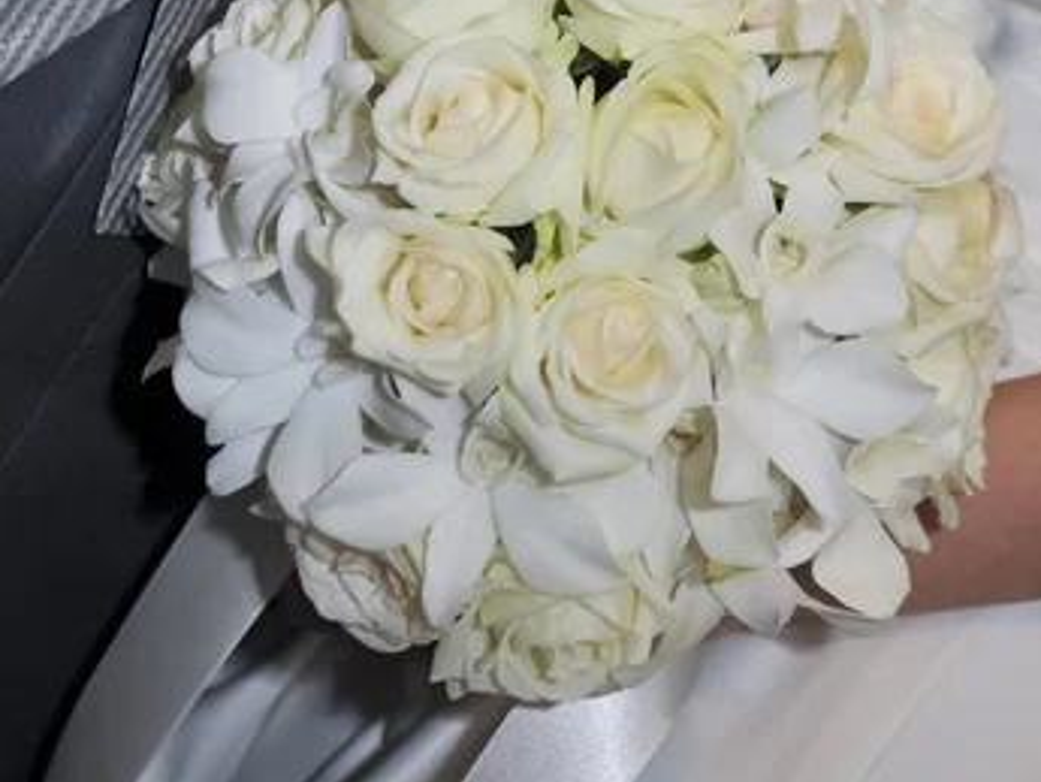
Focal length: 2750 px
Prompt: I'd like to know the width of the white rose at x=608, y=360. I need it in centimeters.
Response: 6.2

